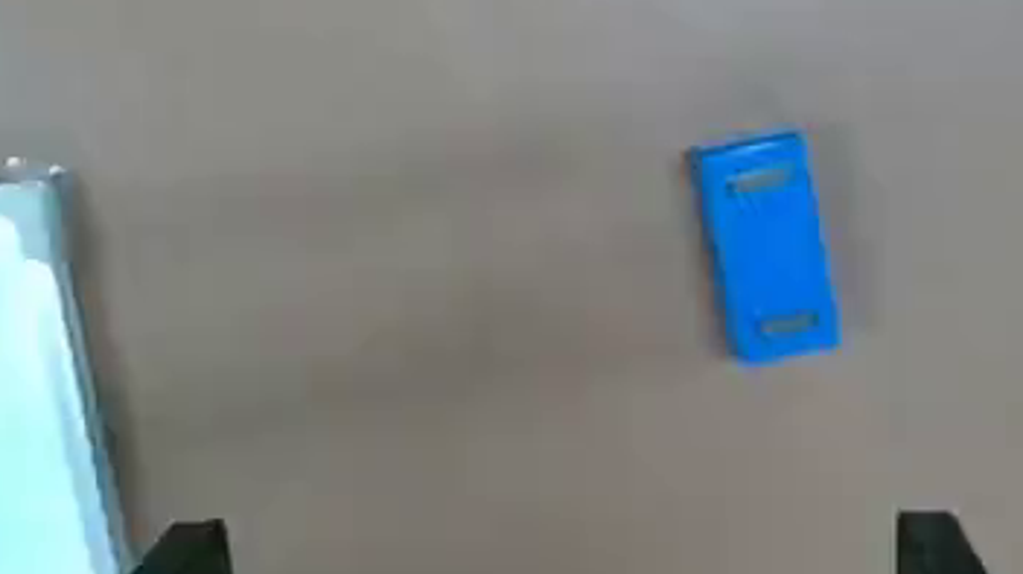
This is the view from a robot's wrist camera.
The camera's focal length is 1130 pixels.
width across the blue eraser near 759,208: 5 cm
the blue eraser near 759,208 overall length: 11 cm
